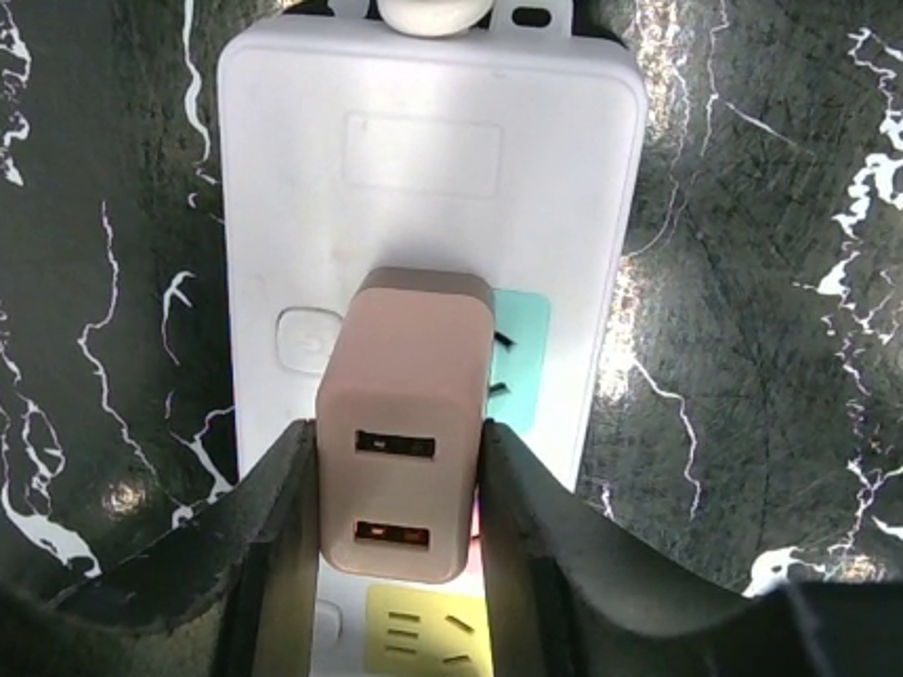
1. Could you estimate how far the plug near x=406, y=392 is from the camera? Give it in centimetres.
12.7 cm
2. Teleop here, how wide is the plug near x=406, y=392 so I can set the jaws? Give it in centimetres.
2.6 cm
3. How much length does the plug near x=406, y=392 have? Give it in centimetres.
5.6 cm
